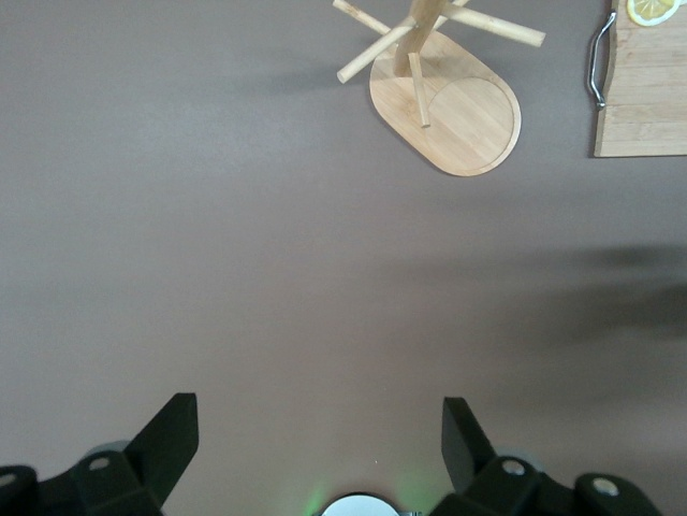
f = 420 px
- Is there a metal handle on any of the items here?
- Yes, there is a shiny metal handle on the edge of a wooden board.
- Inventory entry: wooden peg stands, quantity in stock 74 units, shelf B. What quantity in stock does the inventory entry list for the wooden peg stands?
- 74 units
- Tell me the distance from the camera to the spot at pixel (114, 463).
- 10.7 cm.
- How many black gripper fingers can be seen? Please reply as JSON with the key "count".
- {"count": 2}
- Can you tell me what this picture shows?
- A plain grey surface is seen from above, with a wooden stand with pegs, part of a wooden board with a lemon slice on it, and two black gripper fingers at the bottom edge.
